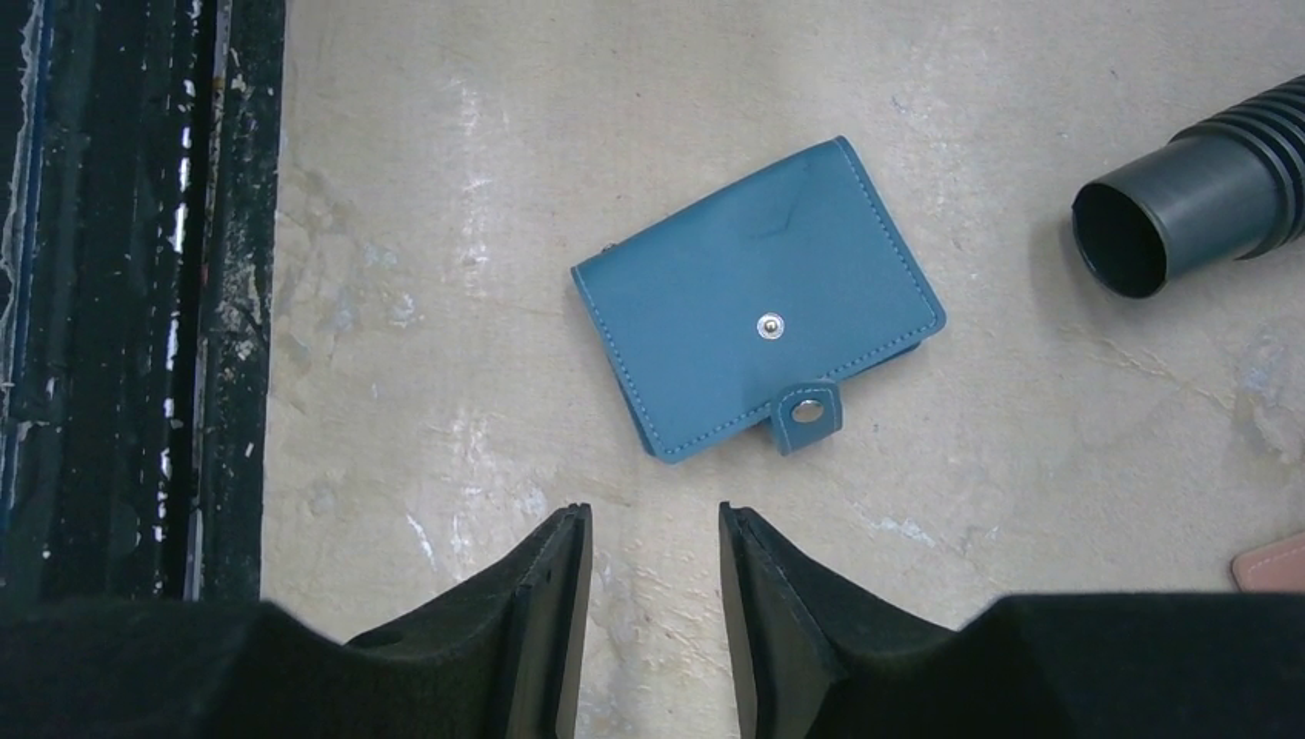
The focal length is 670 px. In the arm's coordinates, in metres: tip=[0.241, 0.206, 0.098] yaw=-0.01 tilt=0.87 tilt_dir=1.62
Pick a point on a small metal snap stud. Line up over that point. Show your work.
Small metal snap stud: at (808, 408)
Spot straight below the gripper: (671, 513)
Error right in the picture ~ 0.045 m
Error up in the picture ~ 0.034 m
Picture right, in the arm's axes = (cos(yaw), sin(yaw)) = (cos(-0.01), sin(-0.01)) = (1.000, -0.010)
Picture up, in the arm's axes = (-sin(yaw), cos(yaw)) = (0.010, 1.000)
Move = error right * picture right + error up * picture up = 0.045 * (1.000, -0.010) + 0.034 * (0.010, 1.000) = (0.045, 0.034) m
Target = tip + move = (0.241, 0.206) + (0.045, 0.034) = (0.286, 0.240) m
Length of the move = sqrt(0.045**2 + 0.034**2) = 0.056 m
Lined up before the move (within 0.02 m)? 0.056 >= 0.02, so no
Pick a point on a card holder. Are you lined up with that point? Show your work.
Card holder: at (764, 296)
Spot straight below the gripper: (671, 513)
Error right in the picture ~ 0.031 m
Error up in the picture ~ 0.071 m
Picture right, in the arm's axes = (cos(yaw), sin(yaw)) = (cos(-0.01), sin(-0.01)) = (1.000, -0.010)
Picture up, in the arm's axes = (-sin(yaw), cos(yaw)) = (0.010, 1.000)
Move = error right * picture right + error up * picture up = 0.031 * (1.000, -0.010) + 0.071 * (0.010, 1.000) = (0.032, 0.071) m
Target = tip + move = (0.241, 0.206) + (0.032, 0.071) = (0.273, 0.277) m
Length of the move = sqrt(0.032**2 + 0.071**2) = 0.078 m
Lined up (within 0.02 m)? 0.078 >= 0.02, so no
